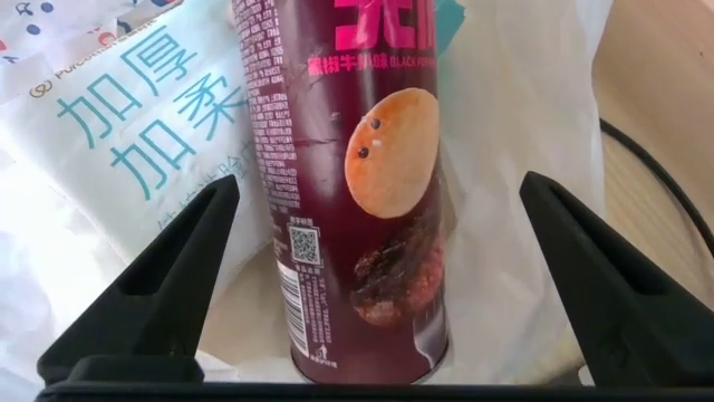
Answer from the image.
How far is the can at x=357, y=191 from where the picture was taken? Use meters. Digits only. 0.105
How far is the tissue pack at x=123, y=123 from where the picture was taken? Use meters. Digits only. 0.135
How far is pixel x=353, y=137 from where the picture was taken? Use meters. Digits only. 0.101
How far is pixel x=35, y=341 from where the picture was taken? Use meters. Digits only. 0.139
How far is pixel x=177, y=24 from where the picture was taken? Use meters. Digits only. 0.152
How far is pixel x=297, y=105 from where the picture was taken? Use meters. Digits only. 0.102
